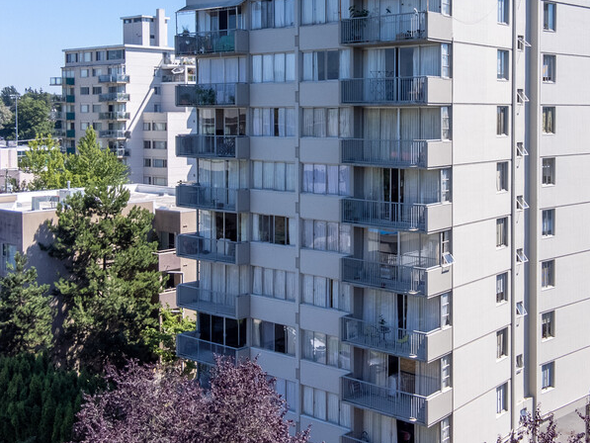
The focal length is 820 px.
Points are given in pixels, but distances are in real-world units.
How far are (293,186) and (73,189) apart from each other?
99.2 feet

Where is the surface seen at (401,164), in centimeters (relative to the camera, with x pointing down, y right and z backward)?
(-225, 422, -3225)

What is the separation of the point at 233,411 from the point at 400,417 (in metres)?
7.98

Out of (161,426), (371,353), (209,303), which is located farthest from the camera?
(209,303)

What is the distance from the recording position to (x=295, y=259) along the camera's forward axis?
37.0 metres

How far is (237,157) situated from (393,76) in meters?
8.82

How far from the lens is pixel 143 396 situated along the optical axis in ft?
99.1

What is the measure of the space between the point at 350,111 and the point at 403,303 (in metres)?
8.38

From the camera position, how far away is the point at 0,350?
46.7 meters

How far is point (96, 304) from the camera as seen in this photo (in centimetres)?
4611

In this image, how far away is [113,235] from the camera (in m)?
47.8

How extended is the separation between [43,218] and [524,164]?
1093 inches

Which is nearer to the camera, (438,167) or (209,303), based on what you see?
(438,167)

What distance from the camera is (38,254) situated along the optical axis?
48891mm

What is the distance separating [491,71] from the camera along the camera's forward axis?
34.3 meters

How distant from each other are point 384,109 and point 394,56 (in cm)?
220

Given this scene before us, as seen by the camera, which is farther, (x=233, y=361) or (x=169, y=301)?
(x=169, y=301)

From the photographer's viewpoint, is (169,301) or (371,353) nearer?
(371,353)

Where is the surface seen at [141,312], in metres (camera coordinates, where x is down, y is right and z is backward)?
(5.05, -8.40, -46.97)

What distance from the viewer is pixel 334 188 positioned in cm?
3542

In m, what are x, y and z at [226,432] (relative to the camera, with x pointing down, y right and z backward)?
(7.01, -2.22, -27.90)

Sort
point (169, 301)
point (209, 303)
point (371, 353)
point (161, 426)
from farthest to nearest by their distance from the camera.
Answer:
point (169, 301) > point (209, 303) > point (371, 353) > point (161, 426)

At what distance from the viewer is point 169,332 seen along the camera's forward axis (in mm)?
48164
